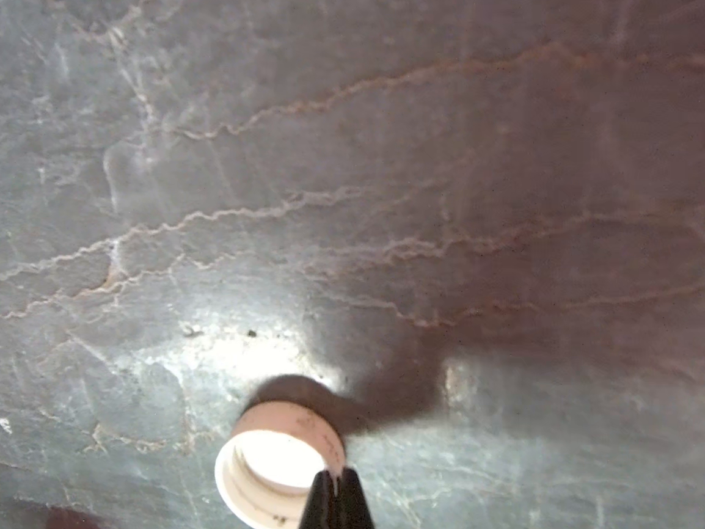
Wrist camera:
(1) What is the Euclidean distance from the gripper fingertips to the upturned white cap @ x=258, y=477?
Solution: 2.5 cm.
